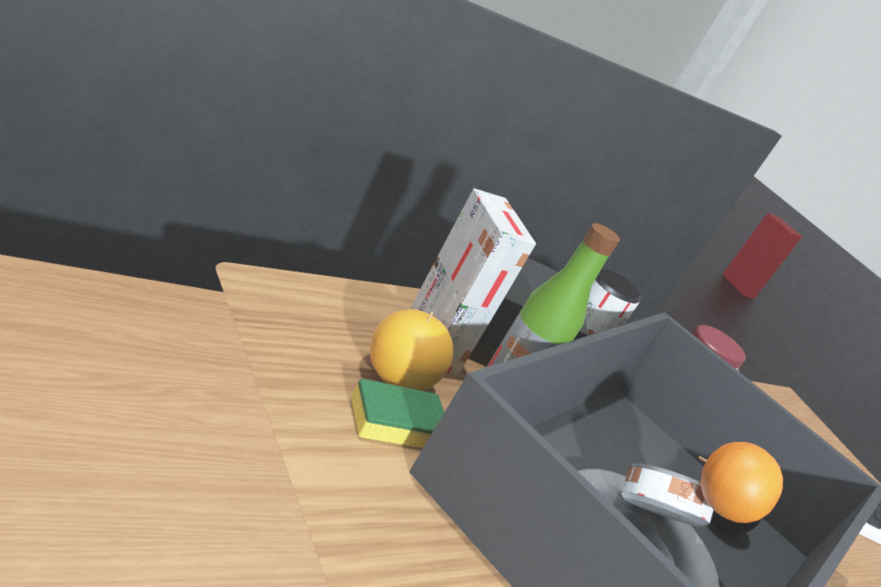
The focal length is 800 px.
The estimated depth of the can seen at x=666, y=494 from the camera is 0.74 meters.
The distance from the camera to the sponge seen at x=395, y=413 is 0.74 meters.
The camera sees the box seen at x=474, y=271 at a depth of 0.82 meters.
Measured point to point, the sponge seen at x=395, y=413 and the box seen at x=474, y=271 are 0.17 meters apart.
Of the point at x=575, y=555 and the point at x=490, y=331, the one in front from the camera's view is the point at x=575, y=555.
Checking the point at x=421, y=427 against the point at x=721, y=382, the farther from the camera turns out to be the point at x=721, y=382.
